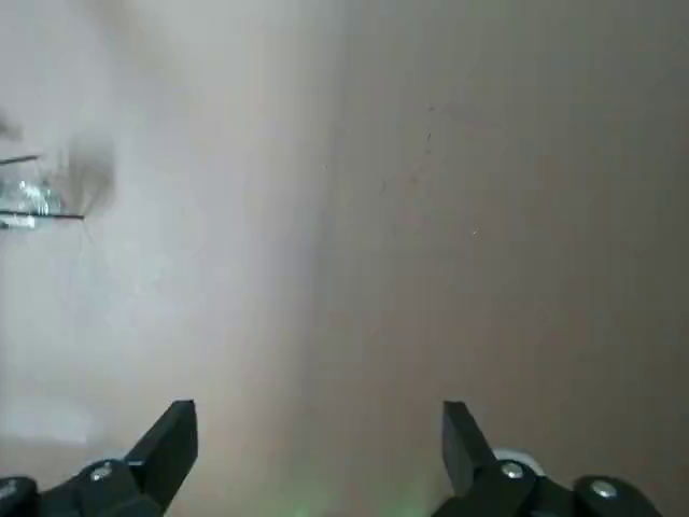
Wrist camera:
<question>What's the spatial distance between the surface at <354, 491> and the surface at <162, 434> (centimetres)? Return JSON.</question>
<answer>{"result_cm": 64.9}</answer>
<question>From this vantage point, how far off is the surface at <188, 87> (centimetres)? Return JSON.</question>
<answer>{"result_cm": 59.0}</answer>
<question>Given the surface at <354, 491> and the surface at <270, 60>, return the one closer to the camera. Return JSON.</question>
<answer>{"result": "surface at <270, 60>"}</answer>
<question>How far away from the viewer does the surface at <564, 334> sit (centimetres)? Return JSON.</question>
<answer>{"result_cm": 60.4}</answer>
